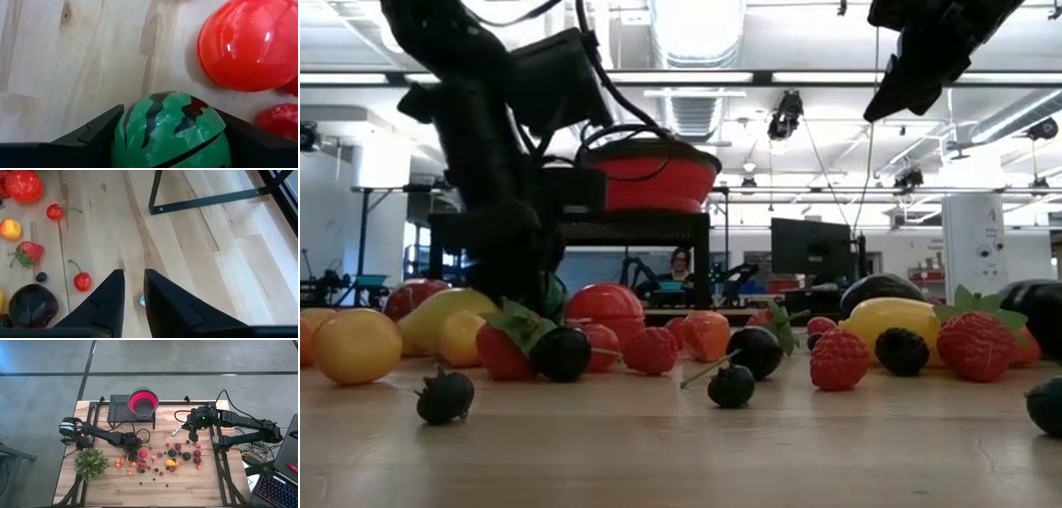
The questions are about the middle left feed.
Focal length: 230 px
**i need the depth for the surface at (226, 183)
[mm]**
417 millimetres

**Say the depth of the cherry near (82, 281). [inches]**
11.8 inches

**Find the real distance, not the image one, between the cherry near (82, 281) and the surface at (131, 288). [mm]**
69 millimetres

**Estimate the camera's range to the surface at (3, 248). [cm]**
31.8 centimetres

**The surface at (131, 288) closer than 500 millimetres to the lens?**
yes

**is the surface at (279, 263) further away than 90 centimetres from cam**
no

